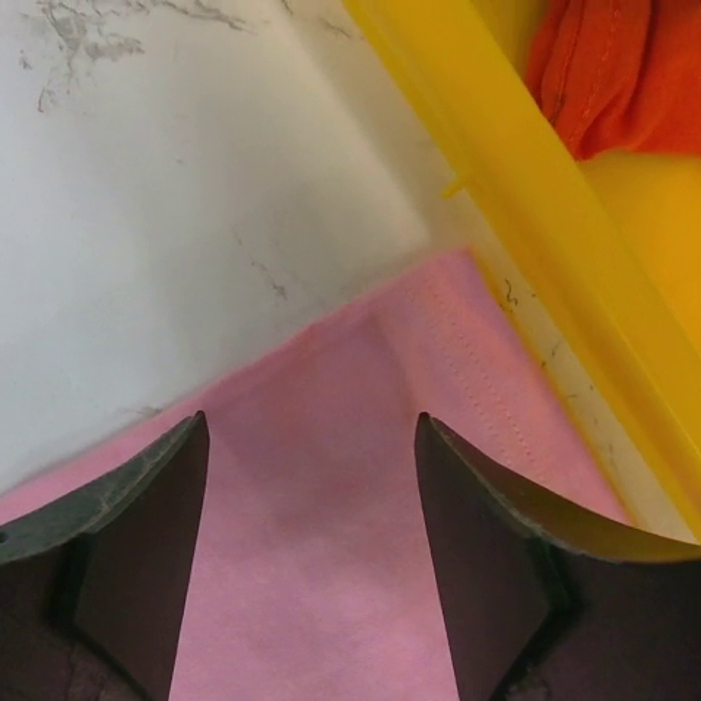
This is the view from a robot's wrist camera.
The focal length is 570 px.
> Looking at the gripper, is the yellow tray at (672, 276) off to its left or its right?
Should be right.
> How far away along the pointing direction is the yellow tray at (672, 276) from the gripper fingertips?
Roughly 3.5 centimeters ahead of the tips.
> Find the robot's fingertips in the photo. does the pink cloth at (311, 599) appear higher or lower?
In the photo, the pink cloth at (311, 599) appears lower than the robot's fingertips.
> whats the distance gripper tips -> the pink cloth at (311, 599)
5.3 centimeters, roughly.
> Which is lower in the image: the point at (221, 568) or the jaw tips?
In the image, the point at (221, 568) appears lower than the jaw tips.
